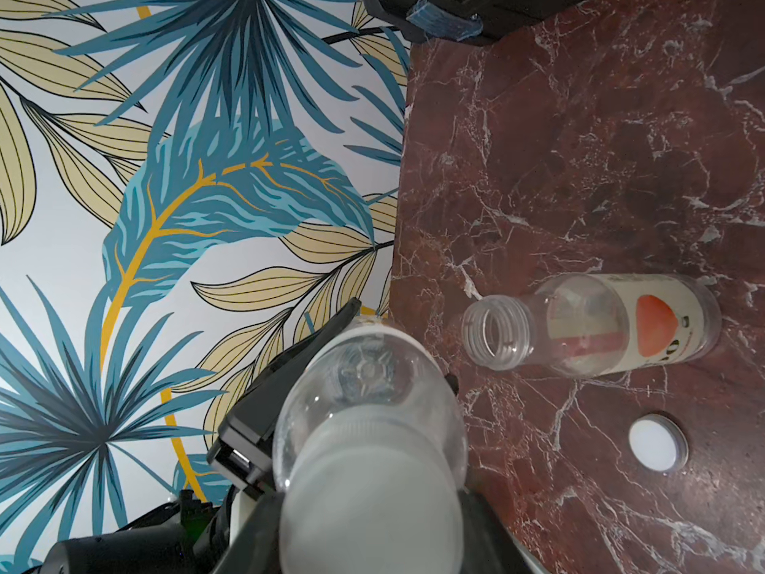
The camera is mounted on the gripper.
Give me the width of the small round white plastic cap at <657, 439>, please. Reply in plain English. About 1.6in, judging by the image.
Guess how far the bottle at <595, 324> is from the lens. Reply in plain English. About 9.9in.
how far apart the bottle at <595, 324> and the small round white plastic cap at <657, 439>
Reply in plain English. Around 6.2in, point to point.
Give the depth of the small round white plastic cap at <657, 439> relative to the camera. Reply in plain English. About 13.1in from the camera.
